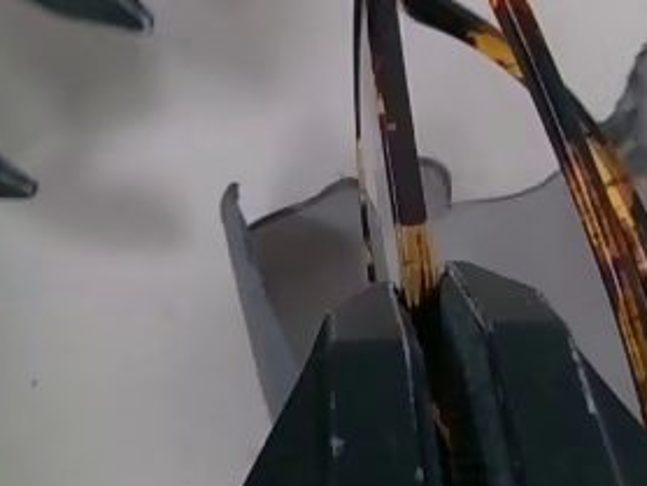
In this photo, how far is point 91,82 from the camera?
0.951ft

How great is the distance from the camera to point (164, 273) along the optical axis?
0.244m

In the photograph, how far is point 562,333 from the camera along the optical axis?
0.076 meters

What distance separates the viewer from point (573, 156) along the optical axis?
0.362 ft

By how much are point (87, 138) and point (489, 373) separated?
8.84 inches

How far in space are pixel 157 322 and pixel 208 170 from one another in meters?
0.049

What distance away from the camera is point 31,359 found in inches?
9.33

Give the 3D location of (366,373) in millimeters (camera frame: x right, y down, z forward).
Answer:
(3, 10, 73)

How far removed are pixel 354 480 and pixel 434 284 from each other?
3.1cm

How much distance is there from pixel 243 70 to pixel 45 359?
0.346 ft

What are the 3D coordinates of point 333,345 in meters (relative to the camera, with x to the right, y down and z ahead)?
(0.001, 0.009, 0.077)

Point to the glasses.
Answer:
(620, 263)

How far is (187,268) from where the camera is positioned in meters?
0.244

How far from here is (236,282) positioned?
0.238 meters

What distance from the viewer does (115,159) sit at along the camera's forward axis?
27.0cm
